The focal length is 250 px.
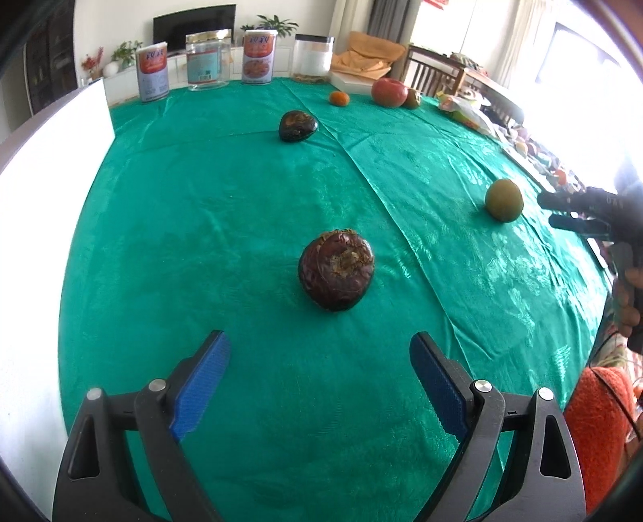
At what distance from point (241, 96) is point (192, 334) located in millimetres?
389

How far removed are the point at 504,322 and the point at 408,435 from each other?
117 millimetres

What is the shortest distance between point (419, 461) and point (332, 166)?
0.784 feet

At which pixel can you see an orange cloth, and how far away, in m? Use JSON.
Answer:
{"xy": [368, 54], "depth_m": 1.651}

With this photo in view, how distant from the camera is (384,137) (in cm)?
29.2

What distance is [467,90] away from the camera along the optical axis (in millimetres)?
1386

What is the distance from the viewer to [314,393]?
0.355ft

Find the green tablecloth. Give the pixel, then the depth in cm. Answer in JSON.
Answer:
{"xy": [200, 224], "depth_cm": 15.9}

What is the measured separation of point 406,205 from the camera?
20.8cm

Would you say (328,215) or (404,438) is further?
(328,215)

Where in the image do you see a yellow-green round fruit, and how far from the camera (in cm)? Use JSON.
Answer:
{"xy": [504, 200], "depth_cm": 20.8}

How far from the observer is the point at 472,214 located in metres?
0.224

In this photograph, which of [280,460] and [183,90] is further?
[183,90]

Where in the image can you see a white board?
[42, 192]

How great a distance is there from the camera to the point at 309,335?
12.6 cm

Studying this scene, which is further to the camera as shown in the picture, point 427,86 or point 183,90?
point 427,86

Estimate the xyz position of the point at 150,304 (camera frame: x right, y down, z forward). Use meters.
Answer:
(-0.100, 0.025, 0.118)

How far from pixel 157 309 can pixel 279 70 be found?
0.554m

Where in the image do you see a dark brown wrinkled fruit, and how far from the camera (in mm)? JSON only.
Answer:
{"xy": [336, 270], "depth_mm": 127}

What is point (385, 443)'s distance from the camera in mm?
96

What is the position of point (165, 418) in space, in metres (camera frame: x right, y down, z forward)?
(-0.046, 0.046, 0.052)

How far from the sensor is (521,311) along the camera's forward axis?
15.9 cm
